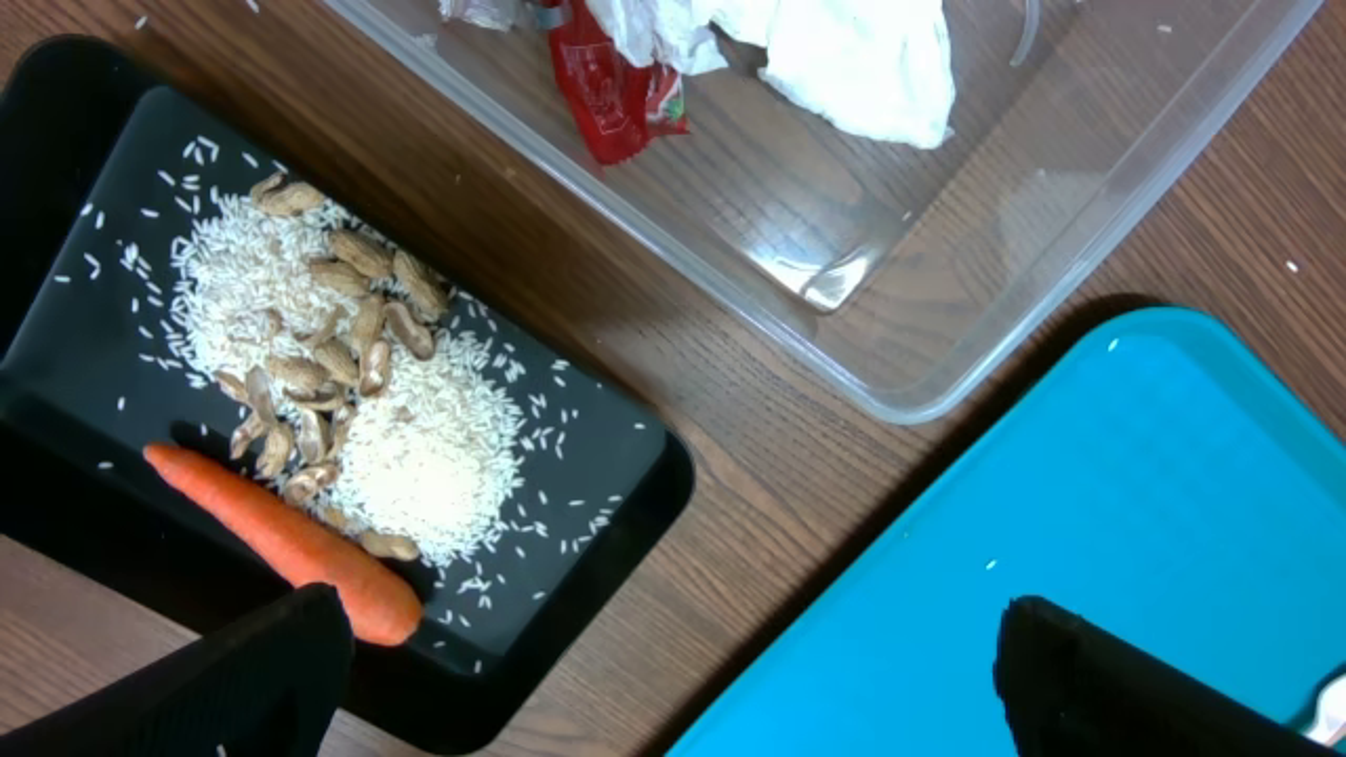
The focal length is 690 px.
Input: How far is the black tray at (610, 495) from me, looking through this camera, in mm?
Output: Around 311 mm.
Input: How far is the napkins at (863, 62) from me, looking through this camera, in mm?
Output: Around 252 mm.
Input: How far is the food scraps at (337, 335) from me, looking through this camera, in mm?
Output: Around 279 mm.
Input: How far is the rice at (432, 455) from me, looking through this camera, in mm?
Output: Around 298 mm.
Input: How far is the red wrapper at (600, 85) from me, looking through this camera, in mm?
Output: Around 233 mm.
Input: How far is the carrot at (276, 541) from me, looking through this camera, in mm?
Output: Around 291 mm.
